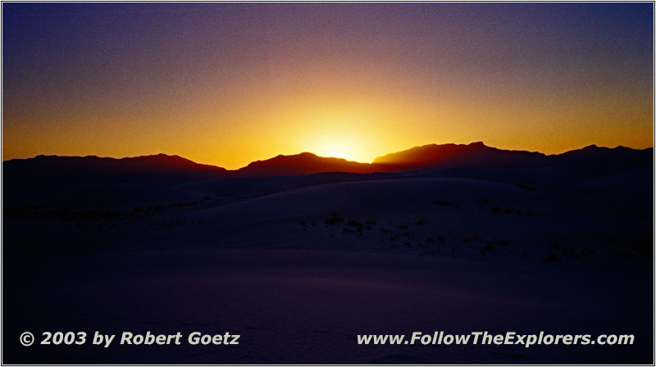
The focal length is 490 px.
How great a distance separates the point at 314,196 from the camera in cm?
2598

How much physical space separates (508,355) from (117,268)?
316 inches

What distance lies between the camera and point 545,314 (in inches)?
252

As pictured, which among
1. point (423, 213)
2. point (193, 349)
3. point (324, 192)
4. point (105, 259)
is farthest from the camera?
point (324, 192)

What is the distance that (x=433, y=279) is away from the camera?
8.77 metres

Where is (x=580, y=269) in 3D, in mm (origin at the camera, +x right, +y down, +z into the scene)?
(5491, 1860, 10703)

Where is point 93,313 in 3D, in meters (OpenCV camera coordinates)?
(-2.95, 1.63, 6.19)

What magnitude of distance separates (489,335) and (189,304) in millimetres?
3821

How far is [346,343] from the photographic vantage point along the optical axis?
5234mm

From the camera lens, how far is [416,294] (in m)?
7.30

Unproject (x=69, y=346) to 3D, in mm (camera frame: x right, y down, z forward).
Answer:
(-2703, 1709, 5152)

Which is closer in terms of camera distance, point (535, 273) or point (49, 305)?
point (49, 305)

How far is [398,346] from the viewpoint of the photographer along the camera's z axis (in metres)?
5.19

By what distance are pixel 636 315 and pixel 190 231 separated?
14239mm

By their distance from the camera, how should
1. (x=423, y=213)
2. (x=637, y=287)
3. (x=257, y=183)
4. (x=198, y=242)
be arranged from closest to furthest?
(x=637, y=287)
(x=198, y=242)
(x=423, y=213)
(x=257, y=183)

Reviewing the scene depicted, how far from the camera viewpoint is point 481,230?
52.0 feet

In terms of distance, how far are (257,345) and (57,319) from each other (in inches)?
105

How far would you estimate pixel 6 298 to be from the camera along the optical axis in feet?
23.3

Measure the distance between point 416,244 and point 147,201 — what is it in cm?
3378

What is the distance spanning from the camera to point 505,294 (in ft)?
25.4

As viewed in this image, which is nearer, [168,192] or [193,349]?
[193,349]

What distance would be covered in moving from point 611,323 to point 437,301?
212 centimetres

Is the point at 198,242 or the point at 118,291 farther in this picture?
the point at 198,242
